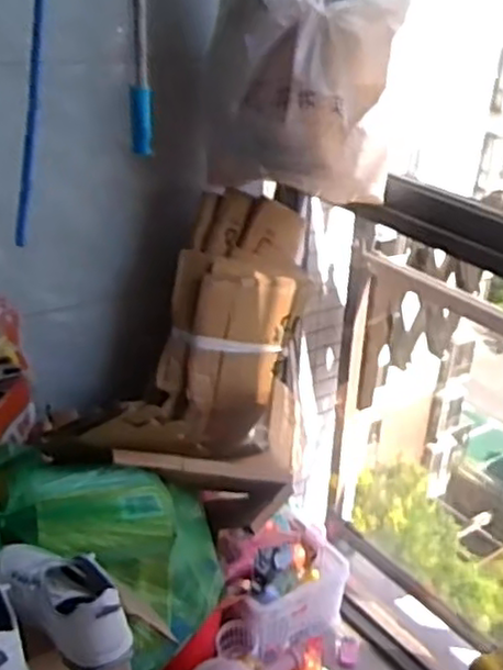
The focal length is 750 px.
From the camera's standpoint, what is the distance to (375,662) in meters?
1.754

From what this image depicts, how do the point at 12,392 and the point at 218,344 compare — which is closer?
the point at 12,392

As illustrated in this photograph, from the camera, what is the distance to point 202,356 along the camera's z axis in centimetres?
147.6

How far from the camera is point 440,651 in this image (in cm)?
170.3

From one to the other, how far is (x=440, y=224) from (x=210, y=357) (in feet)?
1.638

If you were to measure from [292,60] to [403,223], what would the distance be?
14.04 inches

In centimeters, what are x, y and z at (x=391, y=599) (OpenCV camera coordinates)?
(36.5, 68.9, 186.0)

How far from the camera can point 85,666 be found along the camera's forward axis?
2.783 ft

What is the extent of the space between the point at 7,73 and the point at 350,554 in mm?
1322

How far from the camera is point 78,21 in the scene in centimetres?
132.2

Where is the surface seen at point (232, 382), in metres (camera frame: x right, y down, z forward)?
(-0.037, 0.100, 1.532)

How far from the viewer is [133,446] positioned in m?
1.228

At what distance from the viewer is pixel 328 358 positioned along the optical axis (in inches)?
76.69

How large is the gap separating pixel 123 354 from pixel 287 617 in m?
0.714

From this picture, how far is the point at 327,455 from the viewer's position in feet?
6.683

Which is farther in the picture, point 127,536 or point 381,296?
point 381,296

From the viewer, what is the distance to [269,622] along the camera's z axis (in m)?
1.625

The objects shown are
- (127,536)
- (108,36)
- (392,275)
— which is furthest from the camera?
(392,275)

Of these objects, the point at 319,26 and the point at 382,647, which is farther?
the point at 382,647

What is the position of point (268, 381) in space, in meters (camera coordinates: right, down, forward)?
(0.038, 0.102, 1.601)

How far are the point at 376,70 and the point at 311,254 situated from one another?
59.3cm

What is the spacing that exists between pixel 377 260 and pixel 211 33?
57.0 centimetres

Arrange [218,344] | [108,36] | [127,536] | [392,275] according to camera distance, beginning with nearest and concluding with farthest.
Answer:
[127,536] → [108,36] → [218,344] → [392,275]
